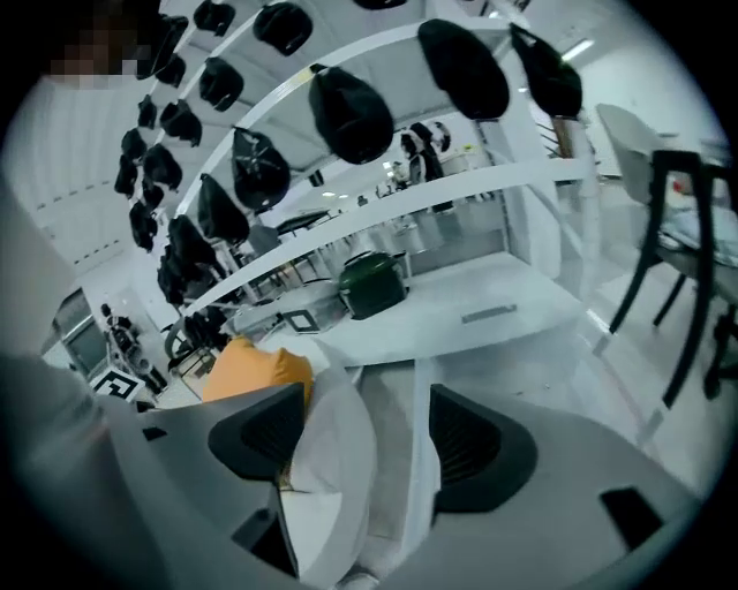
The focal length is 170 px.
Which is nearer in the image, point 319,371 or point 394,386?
point 319,371

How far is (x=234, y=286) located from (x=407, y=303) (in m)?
0.735

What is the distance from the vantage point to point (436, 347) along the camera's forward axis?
1.712 ft

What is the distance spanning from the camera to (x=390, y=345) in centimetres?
60.3

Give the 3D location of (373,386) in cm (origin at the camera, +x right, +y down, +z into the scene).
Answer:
(3.9, 35.5, 67.7)

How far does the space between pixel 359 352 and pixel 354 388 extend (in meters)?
0.221

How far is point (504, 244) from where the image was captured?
808 mm

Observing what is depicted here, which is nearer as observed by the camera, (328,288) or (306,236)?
(306,236)

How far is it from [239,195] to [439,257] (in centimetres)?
97.4

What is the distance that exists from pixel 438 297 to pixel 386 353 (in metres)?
0.343

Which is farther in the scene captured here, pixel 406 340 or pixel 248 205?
pixel 406 340

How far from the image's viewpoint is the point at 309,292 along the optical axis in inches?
33.30

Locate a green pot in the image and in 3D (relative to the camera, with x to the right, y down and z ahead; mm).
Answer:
(371, 284), at (36, -74, 761)

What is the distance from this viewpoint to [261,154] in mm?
299

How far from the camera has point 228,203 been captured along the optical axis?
1.278ft

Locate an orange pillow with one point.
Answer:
(256,369)

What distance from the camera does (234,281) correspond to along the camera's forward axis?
0.578 m

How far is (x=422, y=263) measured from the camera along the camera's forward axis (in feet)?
3.267

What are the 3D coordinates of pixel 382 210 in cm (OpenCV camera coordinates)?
(4.2, -20.4, 36.5)
